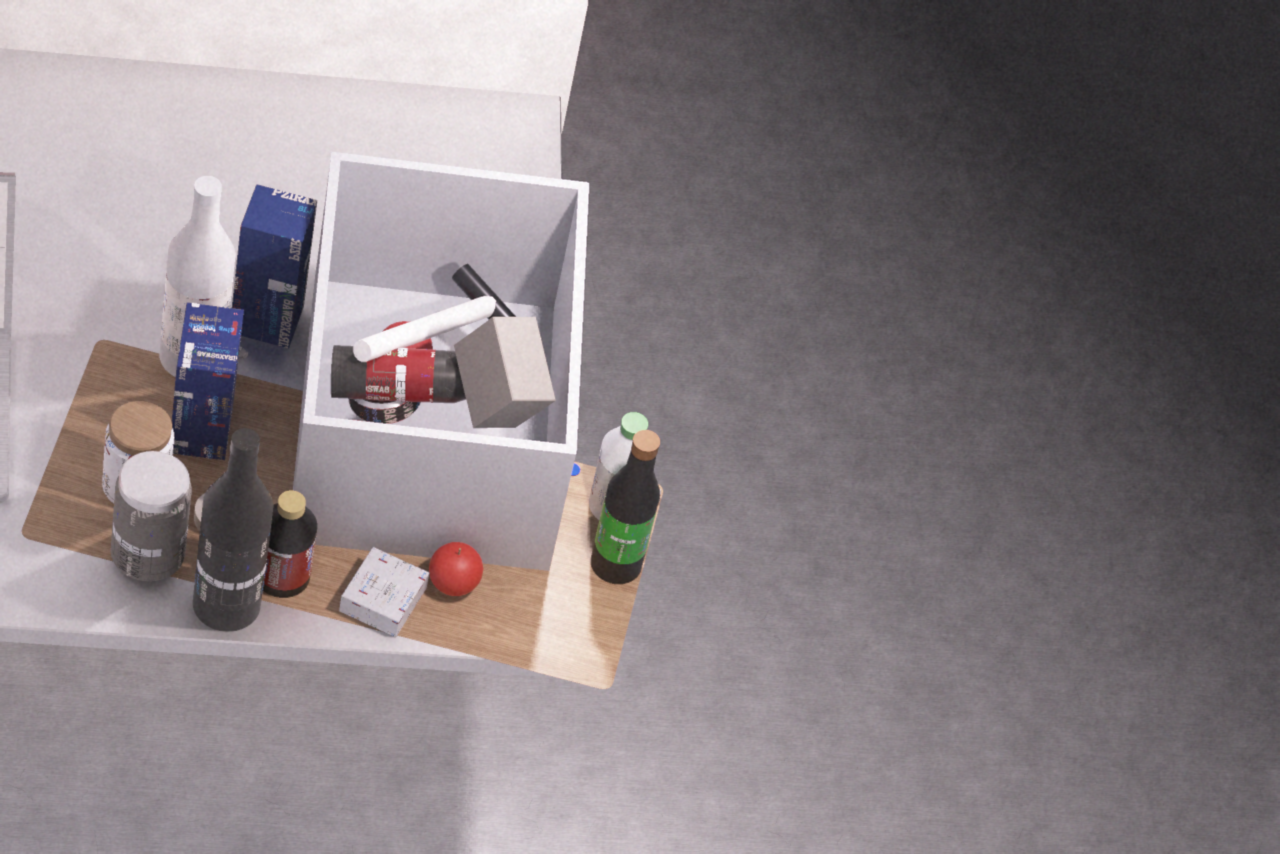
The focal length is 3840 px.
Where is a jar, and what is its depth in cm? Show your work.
Pixel: (151, 516)
Opposite edges: (113, 513), (188, 519)
Span in the image = sqrt((188 - 113)**2 + (519 - 513)**2) = 75 px
Physical span ~ 8.3 cm
Depth = focal length * physical span / span in the image = 3840 * 8.3 / 75 = 425.0 cm
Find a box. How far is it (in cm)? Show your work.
Pixel: (206, 380)
Opposite edges: (176, 377), (234, 385)
Span in the image = sqrt((234 - 176)**2 + (385 - 377)**2) = 59 px
Physical span ~ 6.6 cm
Depth = focal length * physical span / span in the image = 3840 * 6.6 / 59 = 429.6 cm
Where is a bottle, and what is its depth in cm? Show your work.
Pixel: (196, 268)
Opposite edges: (166, 274), (232, 280)
Span in the image = sqrt((232 - 166)**2 + (280 - 274)**2) = 66 px
Physical span ~ 7.5 cm
Depth = focal length * physical span / span in the image = 3840 * 7.5 / 66 = 436.4 cm
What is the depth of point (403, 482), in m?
4.255
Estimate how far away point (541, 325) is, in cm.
459.6
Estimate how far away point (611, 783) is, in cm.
505.9
